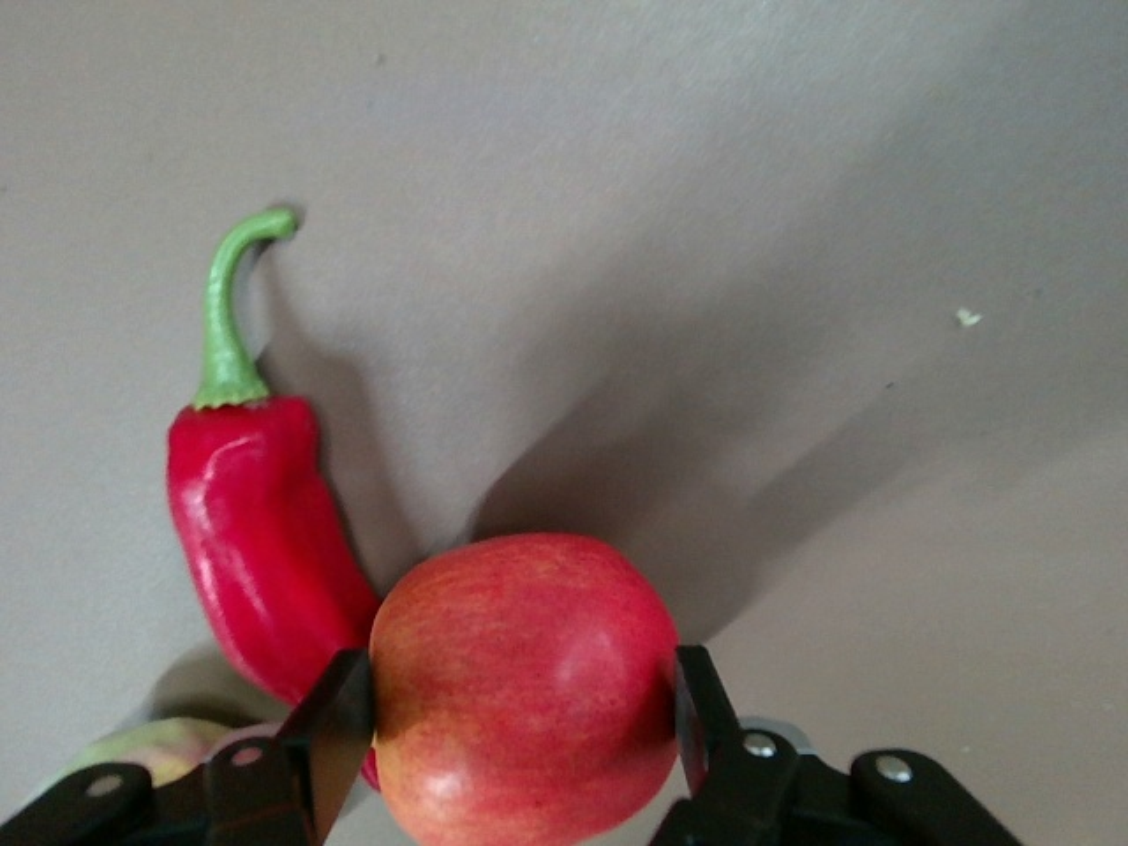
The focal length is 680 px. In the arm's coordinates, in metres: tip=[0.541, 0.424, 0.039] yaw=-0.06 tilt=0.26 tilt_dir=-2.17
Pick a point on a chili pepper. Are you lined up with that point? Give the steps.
Chili pepper: at (256, 529)
Going straight down, the gripper lands at: (523, 673)
Offset right in the picture ≈ -0.065 m
Offset up in the picture ≈ 0.034 m
Picture right, in the arm's axes = (cos(yaw), sin(yaw)) = (cos(-0.06), sin(-0.06)) = (0.998, -0.060)
Picture up, in the arm's axes = (-sin(yaw), cos(yaw)) = (0.060, 0.998)
Move = offset right × picture right + offset up × picture up = -0.065 × (0.998, -0.060) + 0.034 × (0.060, 0.998) = (-0.063, 0.038) m
New position = tip + move = (0.541, 0.424) + (-0.063, 0.038) = (0.478, 0.462) m
Length of the move = √((-0.063)² + 0.038²) = 0.074 m
Lined up (within 0.02 m)? 0.074 ≥ 0.02, so no
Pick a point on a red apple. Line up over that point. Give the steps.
Red apple: at (524, 682)
Going straight down, the gripper lands at: (523, 673)
Offset right in the picture ≈ 0.004 m
Offset up in the picture ≈ 0.015 m
Picture right, in the arm's axes = (cos(yaw), sin(yaw)) = (cos(-0.06), sin(-0.06)) = (0.998, -0.060)
Picture up, in the arm's axes = (-sin(yaw), cos(yaw)) = (0.060, 0.998)
Move = offset right × picture right + offset up × picture up = 0.004 × (0.998, -0.060) + 0.015 × (0.060, 0.998) = (0.005, 0.015) m
New position = tip + move = (0.541, 0.424) + (0.005, 0.015) = (0.546, 0.439) m
Length of the move = √(0.005² + 0.015²) = 0.016 m
Lined up before the move (within 0.02 m)? 0.016 < 0.02, so yes
